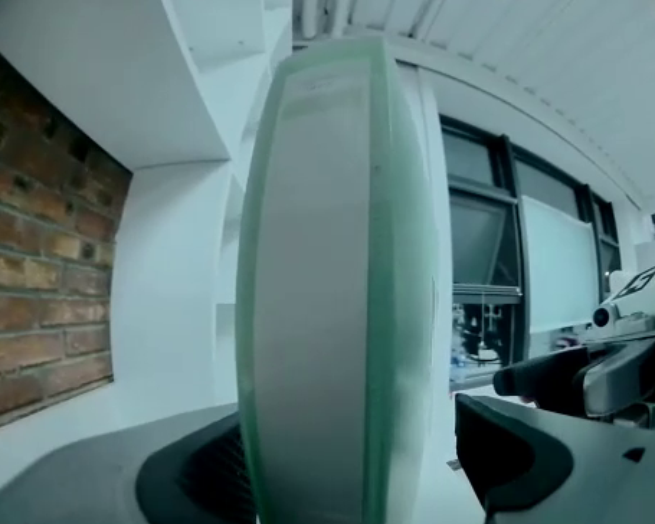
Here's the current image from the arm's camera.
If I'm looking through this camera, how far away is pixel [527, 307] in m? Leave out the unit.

1.27

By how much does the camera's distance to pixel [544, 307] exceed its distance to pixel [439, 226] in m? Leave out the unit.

0.29

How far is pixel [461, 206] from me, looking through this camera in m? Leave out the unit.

1.48

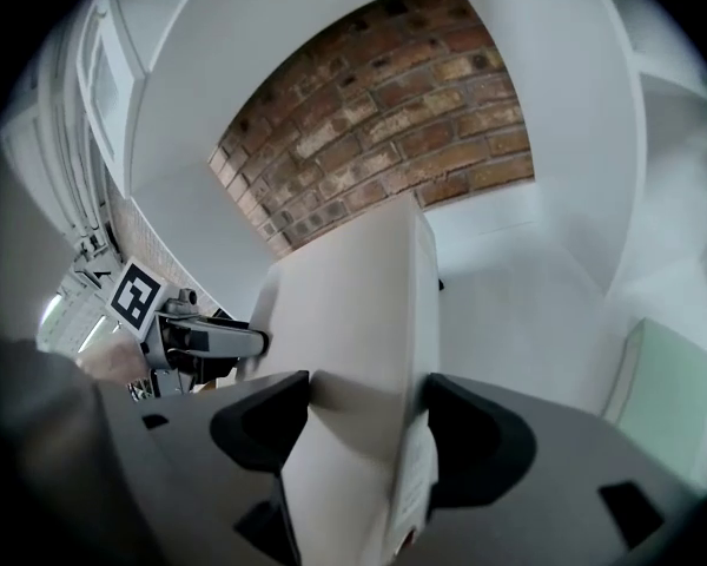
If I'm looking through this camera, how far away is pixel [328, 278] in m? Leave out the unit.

0.11

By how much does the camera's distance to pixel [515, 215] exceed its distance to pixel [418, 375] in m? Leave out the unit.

0.20

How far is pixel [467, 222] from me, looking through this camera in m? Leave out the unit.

0.32

